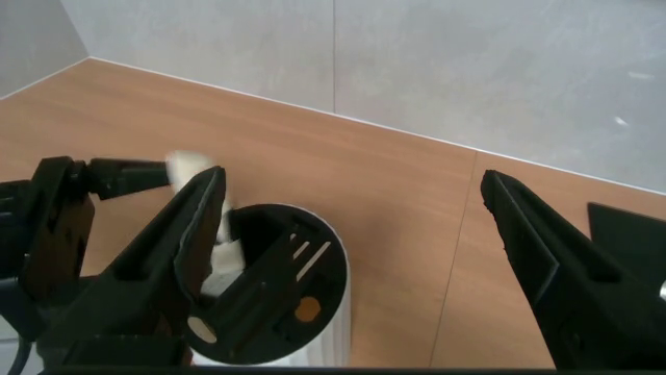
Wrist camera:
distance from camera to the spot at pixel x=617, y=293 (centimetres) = 7.7
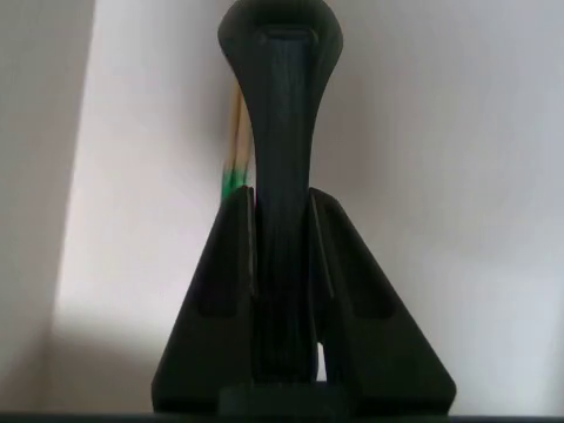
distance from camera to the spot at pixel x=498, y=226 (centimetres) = 22.5
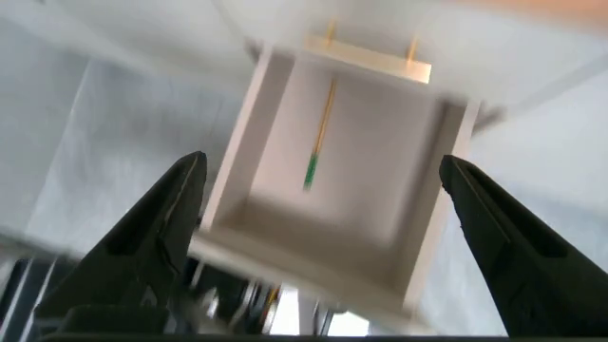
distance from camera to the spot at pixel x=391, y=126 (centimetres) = 62.5
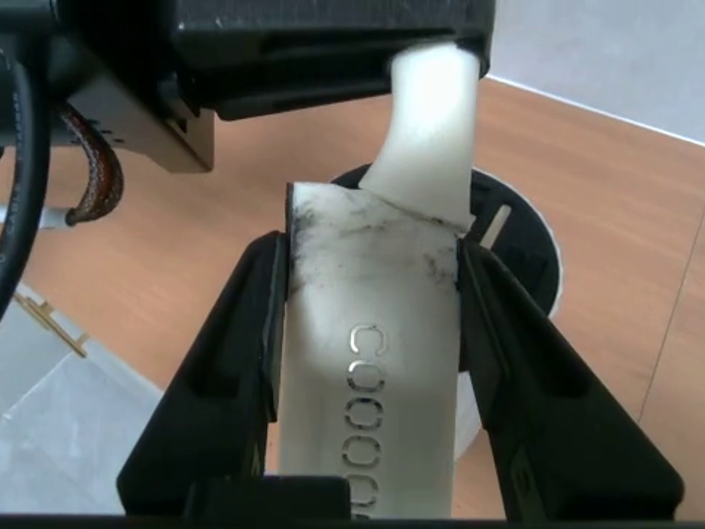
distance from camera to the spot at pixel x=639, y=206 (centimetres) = 56.3
